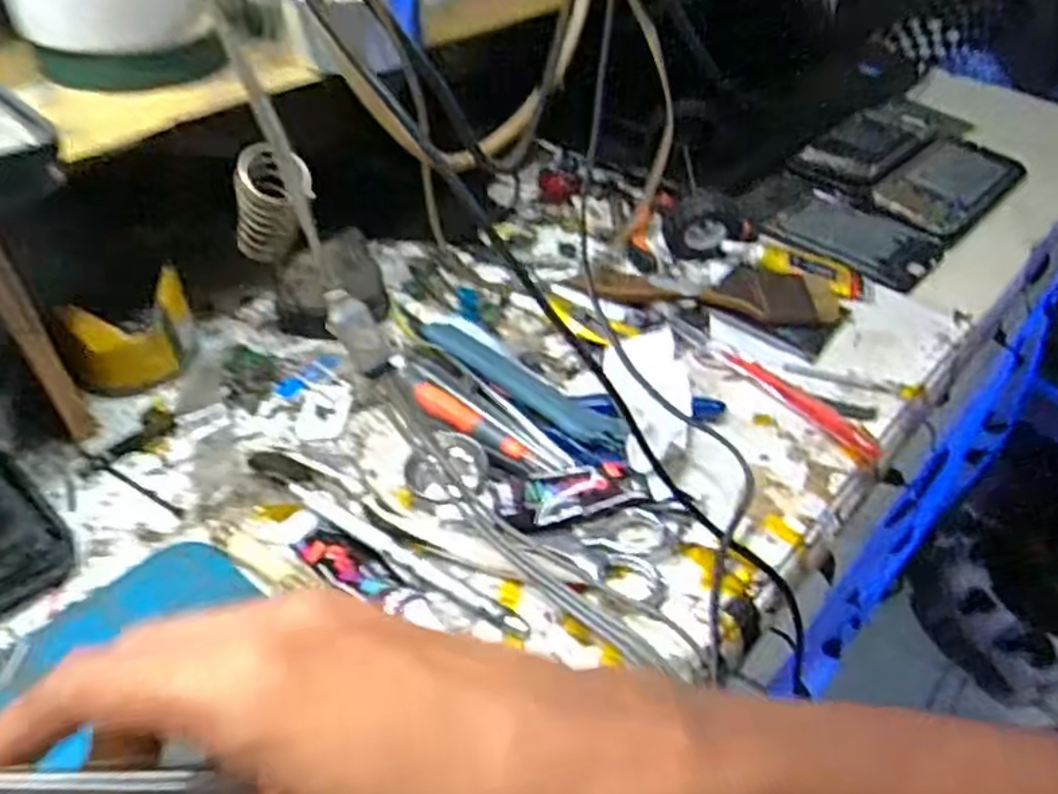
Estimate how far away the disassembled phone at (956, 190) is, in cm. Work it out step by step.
Edges: (869, 198), (1025, 170)
Actual size across the line of sight: about 12.7 cm
Size in the image = sqrt((1025 - 869)^2 + (198 - 170)^2) = 158 px
Focal length: about 810 px
Depth = focal length * actual size / size in the image = 810 * 12.7 / 158 = 65.1 cm
